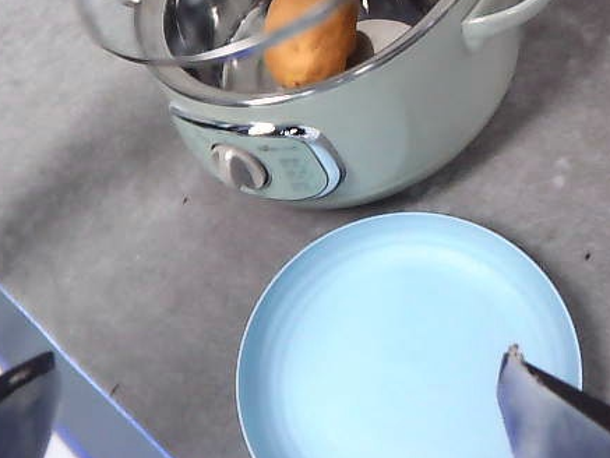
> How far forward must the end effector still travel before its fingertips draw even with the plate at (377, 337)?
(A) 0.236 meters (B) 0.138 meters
A
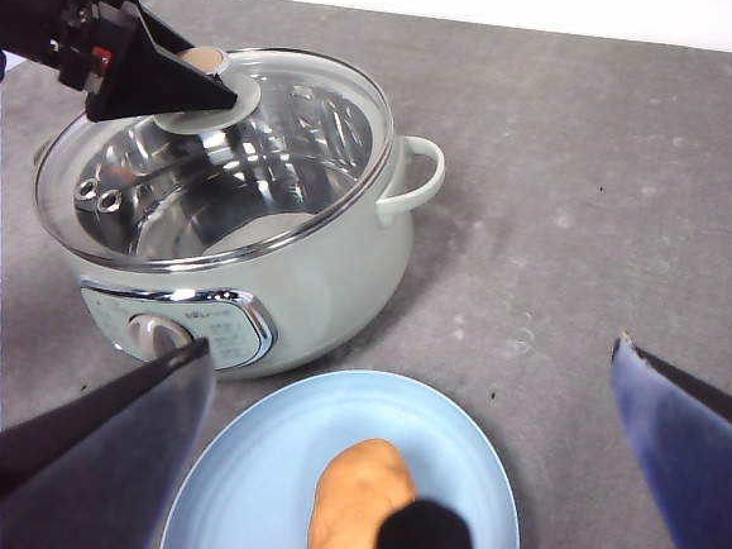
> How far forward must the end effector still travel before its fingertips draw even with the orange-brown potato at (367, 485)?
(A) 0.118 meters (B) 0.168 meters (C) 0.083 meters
A
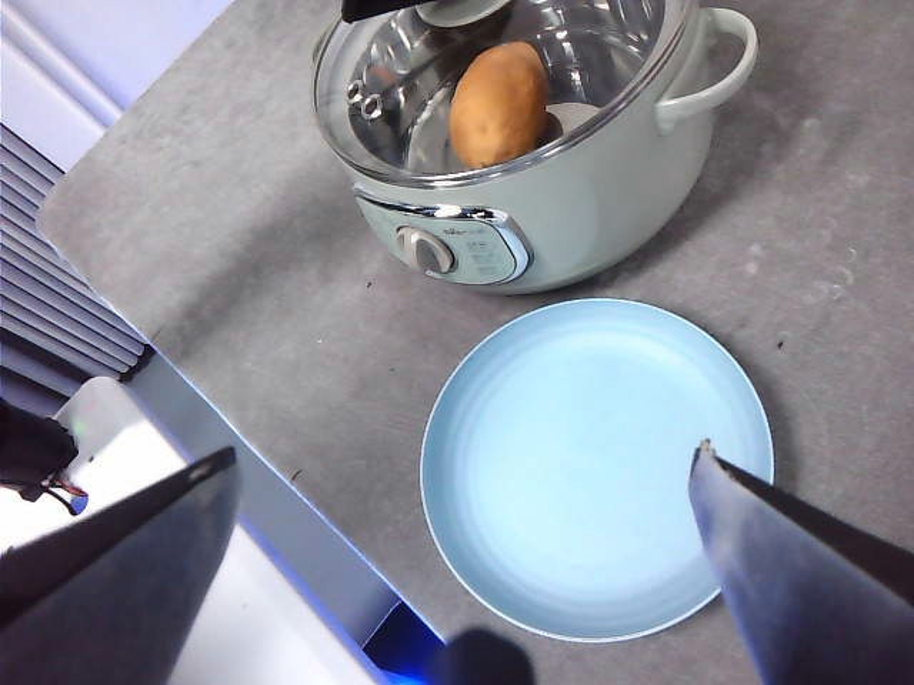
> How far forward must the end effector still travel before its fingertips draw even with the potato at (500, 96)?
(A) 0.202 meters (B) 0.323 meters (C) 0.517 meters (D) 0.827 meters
B
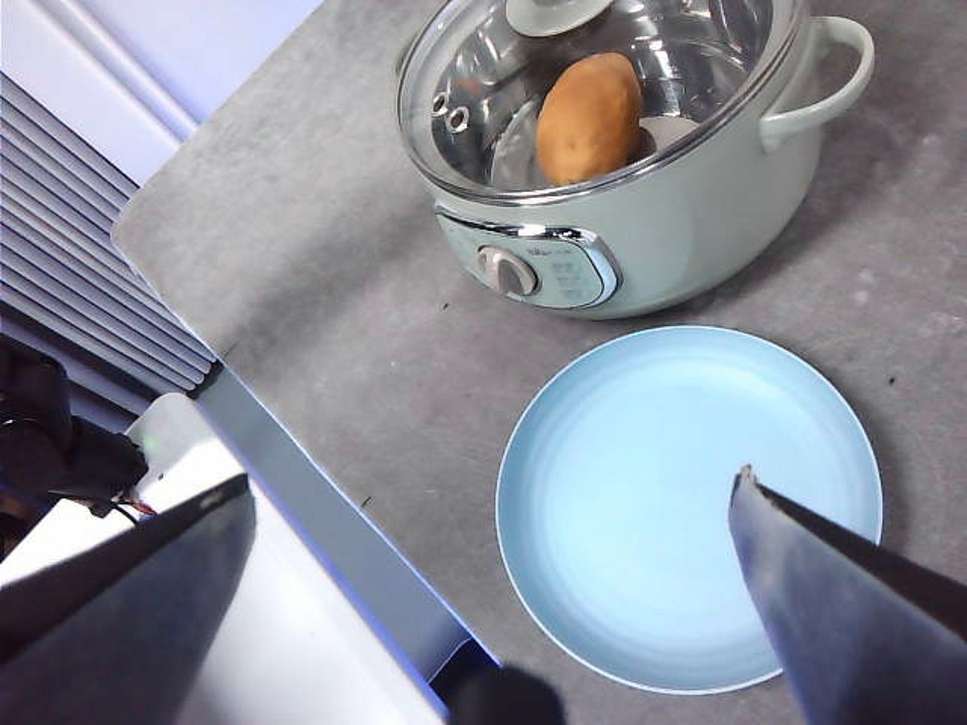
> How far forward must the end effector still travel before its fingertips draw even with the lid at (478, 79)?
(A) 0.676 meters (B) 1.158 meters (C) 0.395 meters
C
